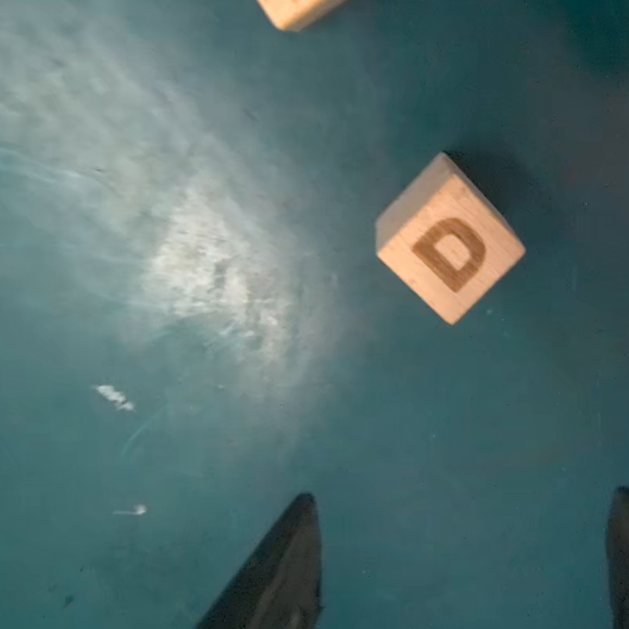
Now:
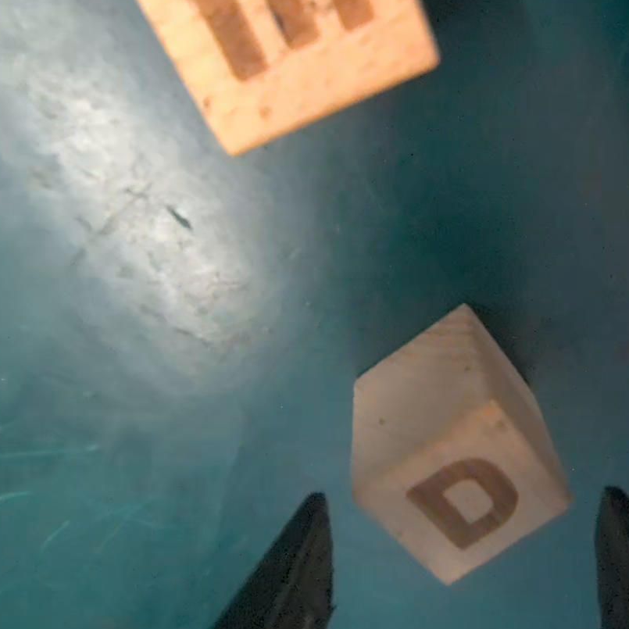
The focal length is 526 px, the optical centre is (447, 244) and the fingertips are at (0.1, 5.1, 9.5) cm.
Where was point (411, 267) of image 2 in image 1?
[402, 129]
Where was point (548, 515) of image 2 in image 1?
[510, 260]
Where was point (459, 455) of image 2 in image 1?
[441, 216]
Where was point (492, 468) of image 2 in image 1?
[464, 225]
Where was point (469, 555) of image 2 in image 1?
[461, 297]
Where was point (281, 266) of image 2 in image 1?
[317, 141]
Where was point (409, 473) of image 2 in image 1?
[410, 232]
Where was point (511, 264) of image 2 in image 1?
[469, 117]
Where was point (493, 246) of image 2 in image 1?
[455, 105]
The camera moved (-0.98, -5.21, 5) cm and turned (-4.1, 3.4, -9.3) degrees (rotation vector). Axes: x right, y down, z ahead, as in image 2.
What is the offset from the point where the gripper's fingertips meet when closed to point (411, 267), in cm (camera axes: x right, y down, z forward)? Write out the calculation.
In image 1: (402, 129)
Lens distortion: small
Without the rotation = (402, 129) rotated by (4.1, -3.4, 9.3) degrees = (392, 80)
Parallax in y = 80 − 267 = -187 px
Pixels from centre = 80 − 244 = -164 px
Depth = (focal length × move down − pixels from centre × move ahead) ÷ parallax = (526 × (-5.21) − (-164) × 5) ÷ (-187) = (-2740.46 − (-820)) ÷ (-187) = -1920.46 ÷ (-187) = 10.3 cm
Right of the camera = (x − centre x) × depth ÷ focal length = (411 − 447) × 10.3 ÷ 526 = -0.7 cm
Down from the camera = (y − centre y) × depth ÷ focal length = (267 − 244) × 10.3 ÷ 526 = 0.5 cm
From the fingertips = (right, down, depth) − fingertips = (-0.7, 0.5, 10.3) − (0.1, 5.1, 9.5) = (-0.8, -4.6, 0.8) cm
Would closing now pinch that exact spot? no
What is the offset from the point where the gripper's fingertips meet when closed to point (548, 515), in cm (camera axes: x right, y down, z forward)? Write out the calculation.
In image 1: (510, 260)
Lens distortion: small
Without the rotation = (510, 260) rotated by (4.1, -3.4, 9.3) degrees = (478, 230)
Parallax in y = 230 − 515 = -285 px
Pixels from centre = 230 − 244 = -14 px
Depth = (focal length × move down − pixels from centre × move ahead) ÷ parallax = (526 × (-5.21) − (-14) × 5) ÷ (-285) = (-2740.46 − (-70)) ÷ (-285) = -2670.46 ÷ (-285) = 9.4 cm
Right of the camera ≈ 1.8 cm
Down from the camera ≈ 4.5 cm
From the fingertips = (right, down, depth) − fingertips = (1.8, 4.5, 9.4) − (0.1, 5.1, 9.5) = (1.7, -0.6, -0.1) cm
Would closing now pinch that exact spot? yes
